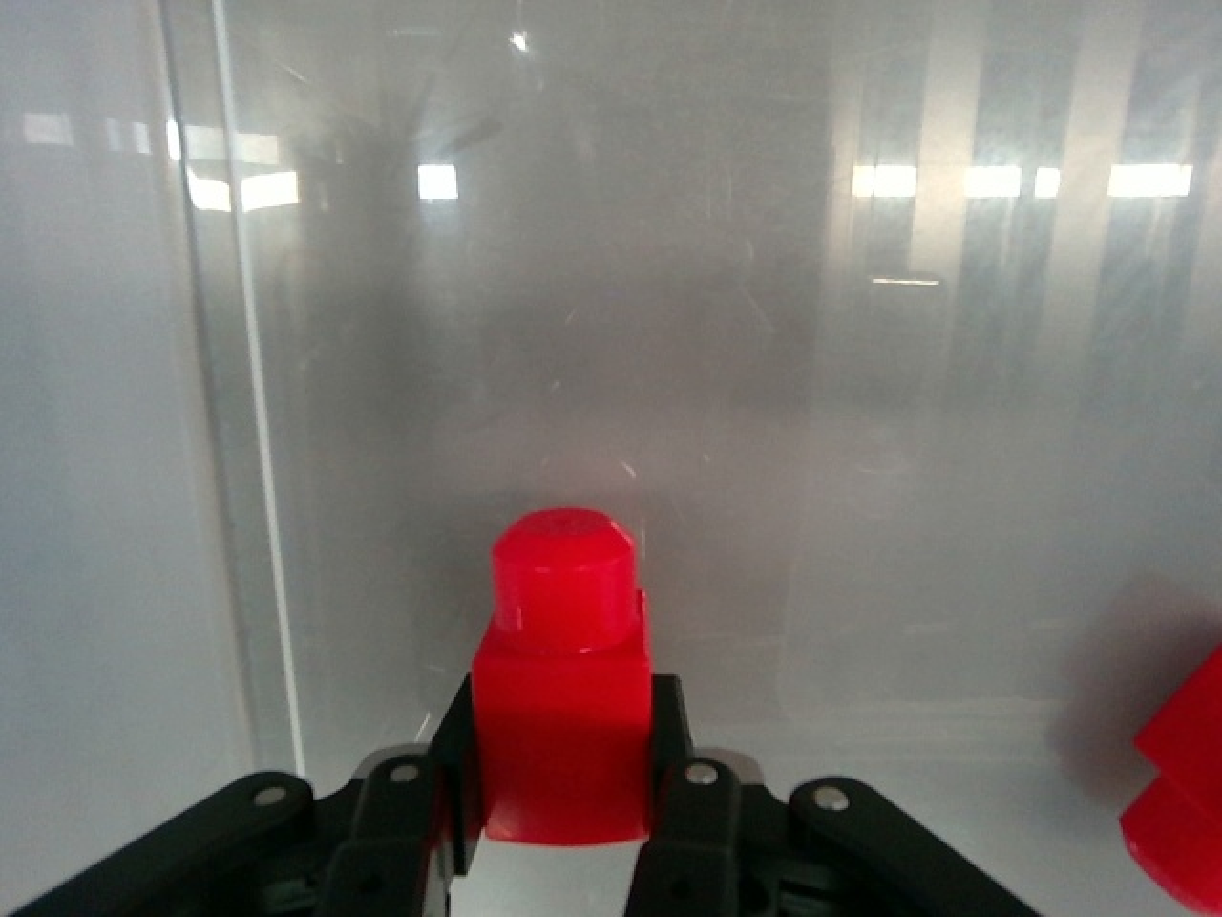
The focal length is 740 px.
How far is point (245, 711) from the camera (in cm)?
17.9
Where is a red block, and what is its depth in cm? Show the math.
Pixel: (560, 698)
Edges: (470, 677), (652, 677)
Apparent size = 652 - 470 = 182 px
Physical size: about 3.1 cm
Distance = focal length * physical size / apparent size = 740 * 3.1 / 182 = 12.6 cm
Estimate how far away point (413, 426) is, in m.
0.158
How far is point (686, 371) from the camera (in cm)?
15.2
